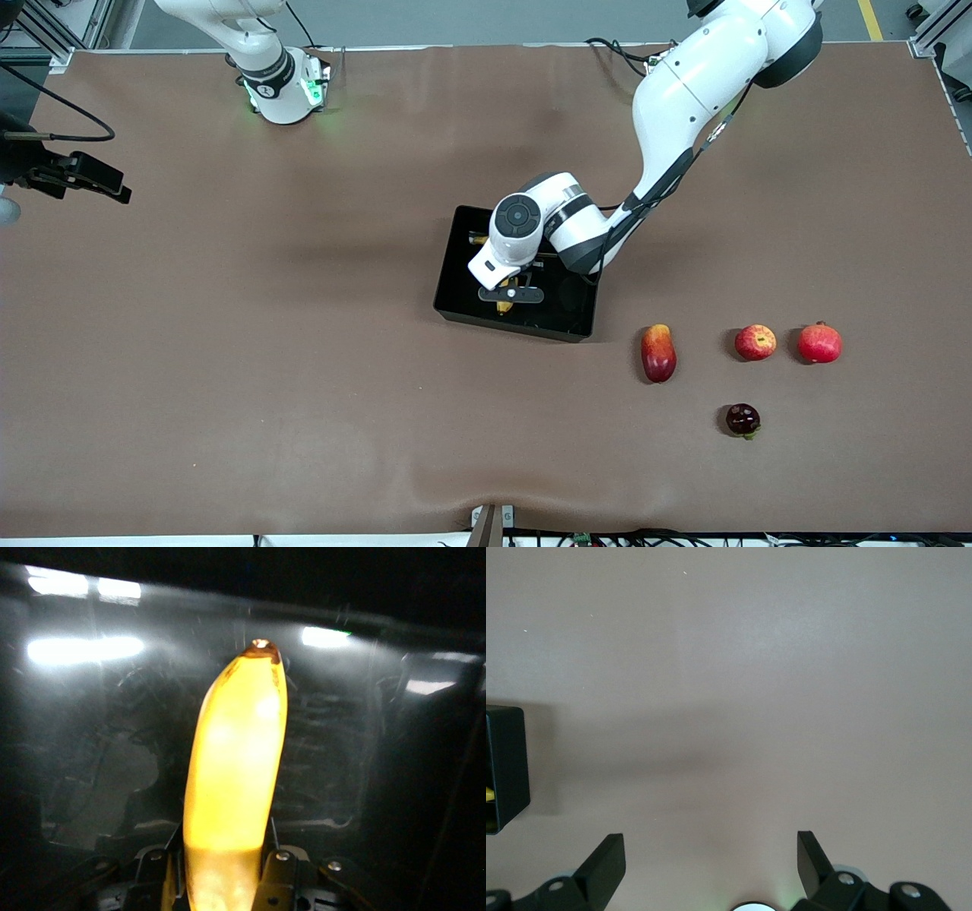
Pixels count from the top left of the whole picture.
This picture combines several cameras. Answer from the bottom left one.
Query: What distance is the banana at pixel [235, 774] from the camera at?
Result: 4.3 inches
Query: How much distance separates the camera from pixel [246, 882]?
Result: 4.8 inches
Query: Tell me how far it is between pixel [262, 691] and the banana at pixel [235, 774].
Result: 1.3 inches
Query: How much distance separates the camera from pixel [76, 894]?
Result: 3.7 inches
